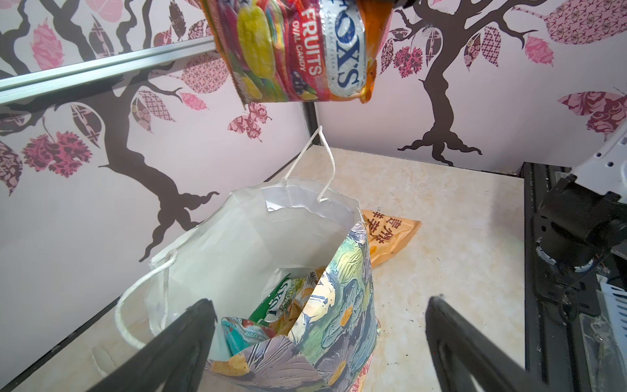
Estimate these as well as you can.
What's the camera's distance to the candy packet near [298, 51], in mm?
174 mm
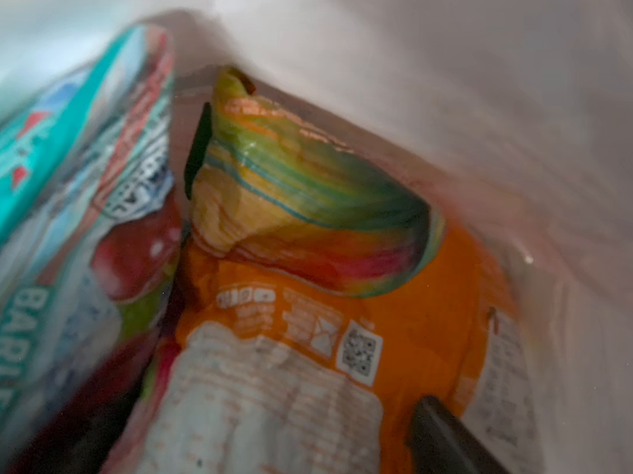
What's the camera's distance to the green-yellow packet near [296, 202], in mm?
95 mm
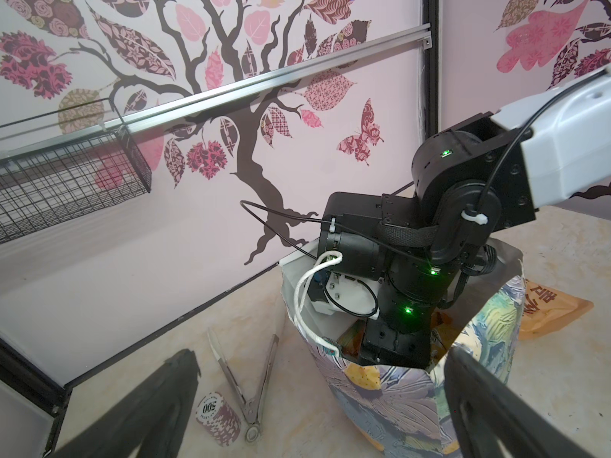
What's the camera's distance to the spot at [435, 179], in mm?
172 mm
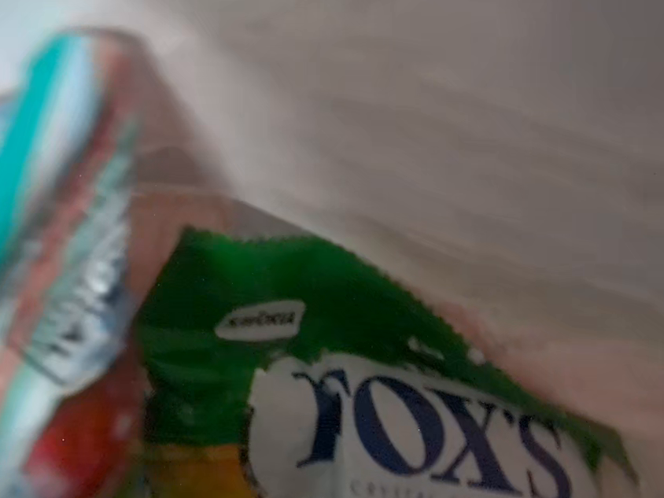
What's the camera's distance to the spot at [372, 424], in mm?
110 mm
